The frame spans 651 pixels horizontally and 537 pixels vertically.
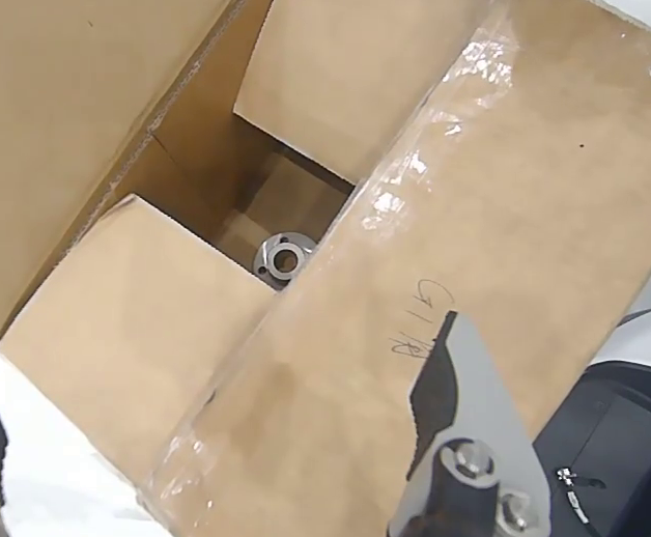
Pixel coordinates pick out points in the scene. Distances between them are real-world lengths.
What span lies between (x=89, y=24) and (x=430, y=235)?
0.690 ft

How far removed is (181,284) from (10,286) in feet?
0.333

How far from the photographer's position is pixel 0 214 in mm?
242

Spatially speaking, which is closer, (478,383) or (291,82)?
(478,383)

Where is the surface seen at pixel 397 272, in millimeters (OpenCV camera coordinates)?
(31, 2, 237)

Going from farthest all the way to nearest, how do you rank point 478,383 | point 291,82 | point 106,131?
1. point 291,82
2. point 106,131
3. point 478,383

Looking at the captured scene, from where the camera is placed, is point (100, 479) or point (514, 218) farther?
point (100, 479)

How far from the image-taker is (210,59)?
0.298m

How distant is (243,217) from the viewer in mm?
419

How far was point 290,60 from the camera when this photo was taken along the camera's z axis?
316mm

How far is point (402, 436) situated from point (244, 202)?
256 millimetres

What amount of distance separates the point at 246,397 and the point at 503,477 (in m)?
0.154

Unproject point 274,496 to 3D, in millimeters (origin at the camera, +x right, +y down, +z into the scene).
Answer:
(-22, 104, 223)

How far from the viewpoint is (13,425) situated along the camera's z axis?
0.392 metres

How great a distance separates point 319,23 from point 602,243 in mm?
191

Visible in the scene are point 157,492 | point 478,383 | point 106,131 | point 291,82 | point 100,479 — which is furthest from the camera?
point 100,479

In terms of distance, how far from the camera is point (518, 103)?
0.820 ft

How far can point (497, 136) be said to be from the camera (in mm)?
247

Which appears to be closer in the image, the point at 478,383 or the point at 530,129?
the point at 478,383

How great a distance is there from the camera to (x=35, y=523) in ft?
1.221

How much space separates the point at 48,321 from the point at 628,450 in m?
0.733

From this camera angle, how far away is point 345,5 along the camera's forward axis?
0.981 ft

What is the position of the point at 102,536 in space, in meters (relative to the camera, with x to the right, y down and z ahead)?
(-0.180, 0.224, 0.370)
